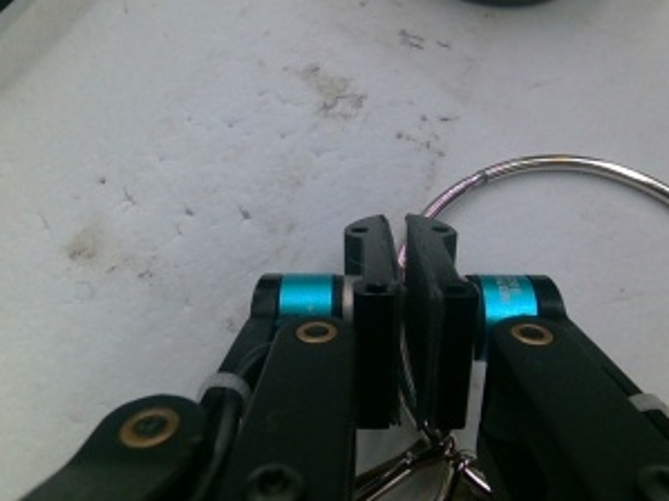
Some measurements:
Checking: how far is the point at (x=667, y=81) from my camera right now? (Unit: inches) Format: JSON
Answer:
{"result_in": 5.4}
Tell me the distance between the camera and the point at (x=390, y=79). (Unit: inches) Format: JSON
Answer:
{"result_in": 5.5}
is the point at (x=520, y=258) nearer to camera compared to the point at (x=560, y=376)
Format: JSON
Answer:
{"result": false}
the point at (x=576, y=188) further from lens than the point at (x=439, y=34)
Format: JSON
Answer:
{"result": false}
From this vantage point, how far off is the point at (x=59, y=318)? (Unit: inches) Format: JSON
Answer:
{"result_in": 4.4}
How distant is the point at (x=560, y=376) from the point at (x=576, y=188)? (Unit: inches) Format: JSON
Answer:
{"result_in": 3.0}
